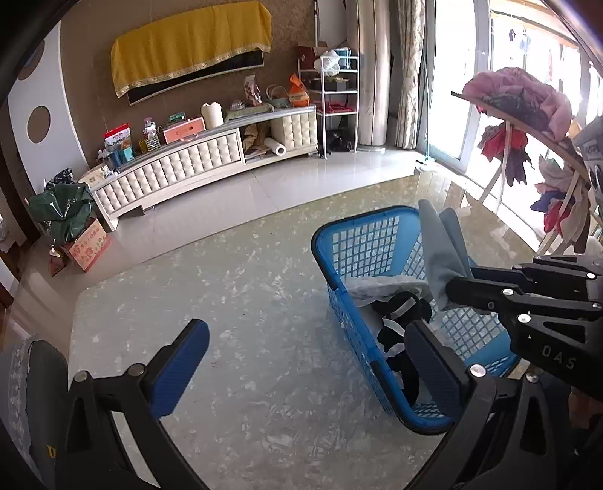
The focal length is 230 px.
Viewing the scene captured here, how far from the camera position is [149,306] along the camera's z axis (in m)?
0.352

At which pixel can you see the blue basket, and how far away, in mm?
(354, 241), 304 mm

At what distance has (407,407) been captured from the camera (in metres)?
0.132

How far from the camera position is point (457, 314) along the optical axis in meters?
0.259

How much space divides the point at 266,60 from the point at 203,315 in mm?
1795

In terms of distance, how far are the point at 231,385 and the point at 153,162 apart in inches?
55.85

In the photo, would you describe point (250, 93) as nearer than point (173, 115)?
No

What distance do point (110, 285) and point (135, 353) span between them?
0.210 meters

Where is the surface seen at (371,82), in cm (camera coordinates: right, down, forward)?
(51.8, -131.4, 137.5)

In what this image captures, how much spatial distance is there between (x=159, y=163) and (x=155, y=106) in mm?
495

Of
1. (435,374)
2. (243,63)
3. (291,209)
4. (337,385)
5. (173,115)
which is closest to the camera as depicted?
(435,374)

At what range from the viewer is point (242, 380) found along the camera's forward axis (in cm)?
26.9

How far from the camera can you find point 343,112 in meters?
1.474

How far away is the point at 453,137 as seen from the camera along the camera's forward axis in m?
1.479

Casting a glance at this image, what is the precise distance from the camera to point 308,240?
45.0cm

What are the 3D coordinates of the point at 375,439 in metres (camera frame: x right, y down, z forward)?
(0.086, 0.228, 0.203)

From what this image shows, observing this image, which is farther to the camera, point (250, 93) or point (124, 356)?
point (250, 93)

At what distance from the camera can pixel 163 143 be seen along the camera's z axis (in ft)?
3.659
